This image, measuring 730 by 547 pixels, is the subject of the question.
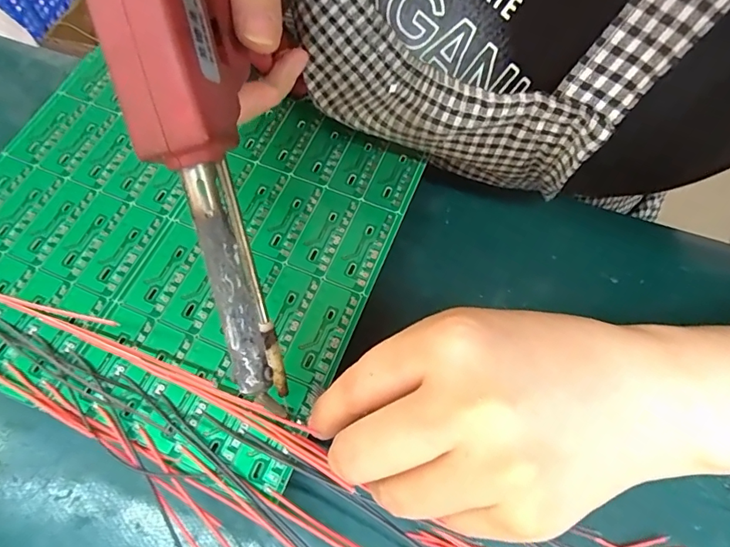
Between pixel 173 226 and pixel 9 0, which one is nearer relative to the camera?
pixel 173 226

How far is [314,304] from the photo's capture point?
0.689ft

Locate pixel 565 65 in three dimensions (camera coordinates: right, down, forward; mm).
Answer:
(78, -81, 181)

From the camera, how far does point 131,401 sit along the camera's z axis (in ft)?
0.614

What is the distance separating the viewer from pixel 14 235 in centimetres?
21.6

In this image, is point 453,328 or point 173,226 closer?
point 453,328

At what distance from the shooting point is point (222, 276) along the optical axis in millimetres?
153

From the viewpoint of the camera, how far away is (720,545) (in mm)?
206

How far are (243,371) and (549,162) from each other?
0.527 feet

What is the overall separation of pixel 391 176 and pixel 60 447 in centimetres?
20.7

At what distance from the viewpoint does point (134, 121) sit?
5.45 inches

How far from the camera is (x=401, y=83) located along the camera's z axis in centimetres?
22.1

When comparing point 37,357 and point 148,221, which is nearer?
point 37,357

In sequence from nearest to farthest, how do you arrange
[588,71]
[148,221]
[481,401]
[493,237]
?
1. [481,401]
2. [588,71]
3. [148,221]
4. [493,237]

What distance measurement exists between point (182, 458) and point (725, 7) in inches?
9.31

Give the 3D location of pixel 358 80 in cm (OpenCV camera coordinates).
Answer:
(-0.3, -10.0, 23.5)

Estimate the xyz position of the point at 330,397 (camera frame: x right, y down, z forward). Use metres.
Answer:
(-0.013, 0.045, 0.163)

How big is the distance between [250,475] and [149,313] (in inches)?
3.35

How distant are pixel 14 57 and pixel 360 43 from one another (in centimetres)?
25.9

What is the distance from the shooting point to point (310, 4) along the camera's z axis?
0.213 metres

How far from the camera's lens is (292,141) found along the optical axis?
24.9 cm

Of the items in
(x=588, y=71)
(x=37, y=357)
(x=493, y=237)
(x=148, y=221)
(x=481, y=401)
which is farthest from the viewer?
(x=493, y=237)

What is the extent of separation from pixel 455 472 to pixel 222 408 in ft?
0.340
